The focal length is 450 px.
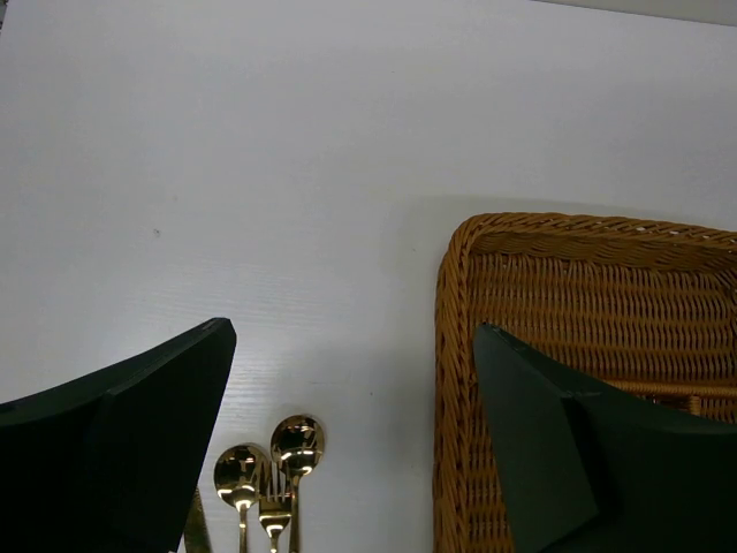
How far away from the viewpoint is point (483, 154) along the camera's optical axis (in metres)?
0.419

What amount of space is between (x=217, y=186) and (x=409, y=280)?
0.593 feet

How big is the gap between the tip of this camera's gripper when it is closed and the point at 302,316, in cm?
22.1

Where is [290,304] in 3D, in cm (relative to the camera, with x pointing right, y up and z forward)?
(-6.3, -1.9, 36.6)

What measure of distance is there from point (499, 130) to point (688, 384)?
28.0cm

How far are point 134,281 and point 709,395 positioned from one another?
44.6cm

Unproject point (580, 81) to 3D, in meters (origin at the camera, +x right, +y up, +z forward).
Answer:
(0.214, 0.201, 0.452)

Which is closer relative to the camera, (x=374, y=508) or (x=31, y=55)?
(x=374, y=508)

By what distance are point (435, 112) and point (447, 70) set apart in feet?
0.159

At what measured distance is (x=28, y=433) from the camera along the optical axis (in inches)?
2.44

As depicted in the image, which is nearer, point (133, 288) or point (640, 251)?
point (133, 288)

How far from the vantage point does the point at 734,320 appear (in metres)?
0.397

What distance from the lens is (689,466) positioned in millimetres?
50

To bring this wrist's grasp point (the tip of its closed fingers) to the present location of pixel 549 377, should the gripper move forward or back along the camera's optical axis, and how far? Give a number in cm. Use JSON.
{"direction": "back", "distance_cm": 5.5}

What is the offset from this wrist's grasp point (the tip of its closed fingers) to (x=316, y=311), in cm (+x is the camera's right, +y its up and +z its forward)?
(-3.6, -0.8, 21.8)

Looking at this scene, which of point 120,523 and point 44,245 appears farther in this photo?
point 44,245

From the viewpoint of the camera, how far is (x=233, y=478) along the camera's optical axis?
1.061ft

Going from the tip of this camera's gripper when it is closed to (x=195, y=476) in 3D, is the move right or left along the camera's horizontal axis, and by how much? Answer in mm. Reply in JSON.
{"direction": "left", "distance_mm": 41}

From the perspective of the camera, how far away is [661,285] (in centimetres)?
40.1

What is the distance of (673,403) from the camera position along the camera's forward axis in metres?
0.345

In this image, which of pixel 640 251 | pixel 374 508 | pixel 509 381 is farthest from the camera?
pixel 640 251

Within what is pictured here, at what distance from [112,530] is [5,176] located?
0.393 m

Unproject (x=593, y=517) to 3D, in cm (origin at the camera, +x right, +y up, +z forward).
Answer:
(3.6, -3.8, 7.1)

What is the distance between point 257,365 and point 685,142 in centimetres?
46.7

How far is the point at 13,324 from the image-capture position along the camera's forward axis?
33.7 cm

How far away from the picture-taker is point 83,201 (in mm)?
364

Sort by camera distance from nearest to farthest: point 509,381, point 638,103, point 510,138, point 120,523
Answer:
point 120,523, point 509,381, point 510,138, point 638,103
